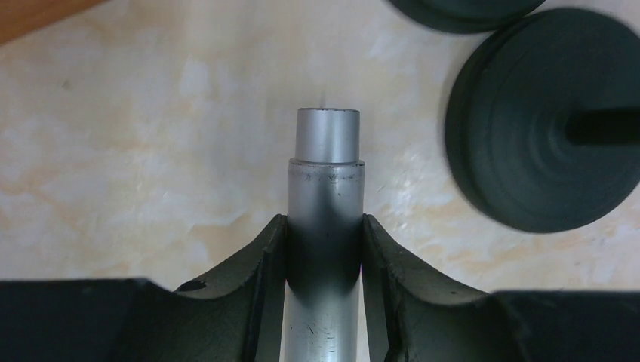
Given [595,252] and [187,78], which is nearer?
[187,78]

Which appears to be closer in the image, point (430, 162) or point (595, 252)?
point (430, 162)

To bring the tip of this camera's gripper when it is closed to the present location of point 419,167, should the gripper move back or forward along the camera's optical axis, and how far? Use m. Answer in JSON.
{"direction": "forward", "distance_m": 0.019}

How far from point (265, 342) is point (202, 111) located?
0.349 ft

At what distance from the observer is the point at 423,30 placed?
156mm

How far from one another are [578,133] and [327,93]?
0.378 ft

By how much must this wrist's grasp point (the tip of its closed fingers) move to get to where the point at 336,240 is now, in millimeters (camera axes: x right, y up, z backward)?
(4, -4, 24)

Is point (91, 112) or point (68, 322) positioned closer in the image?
point (68, 322)

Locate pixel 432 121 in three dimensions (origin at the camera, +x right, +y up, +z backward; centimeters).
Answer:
(5.4, 3.0, -16.4)

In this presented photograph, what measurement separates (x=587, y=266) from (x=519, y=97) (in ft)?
0.396

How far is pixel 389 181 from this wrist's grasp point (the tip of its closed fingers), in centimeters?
4.2

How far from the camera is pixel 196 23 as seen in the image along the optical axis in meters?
0.143

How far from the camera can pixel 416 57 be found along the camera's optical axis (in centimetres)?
15.8

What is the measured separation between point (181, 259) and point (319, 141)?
0.314ft

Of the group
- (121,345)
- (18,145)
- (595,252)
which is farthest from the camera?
(595,252)

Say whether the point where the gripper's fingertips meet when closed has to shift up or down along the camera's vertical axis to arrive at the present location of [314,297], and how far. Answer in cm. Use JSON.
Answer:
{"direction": "down", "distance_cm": 2.7}

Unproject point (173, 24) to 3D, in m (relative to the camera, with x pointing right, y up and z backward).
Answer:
(-0.067, 0.069, -0.141)

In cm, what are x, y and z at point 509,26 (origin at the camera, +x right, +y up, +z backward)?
(8.6, 7.3, -15.2)

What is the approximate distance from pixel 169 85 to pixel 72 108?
0.043 meters

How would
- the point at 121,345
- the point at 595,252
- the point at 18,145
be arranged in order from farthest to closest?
the point at 595,252 > the point at 18,145 > the point at 121,345

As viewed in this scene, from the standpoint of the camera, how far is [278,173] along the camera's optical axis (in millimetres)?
159

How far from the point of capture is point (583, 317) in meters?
0.032

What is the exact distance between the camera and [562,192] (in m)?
0.162

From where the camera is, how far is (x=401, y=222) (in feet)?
0.564

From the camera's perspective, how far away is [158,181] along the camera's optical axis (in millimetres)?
152

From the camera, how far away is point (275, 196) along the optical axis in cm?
16.1

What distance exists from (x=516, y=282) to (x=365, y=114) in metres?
0.133
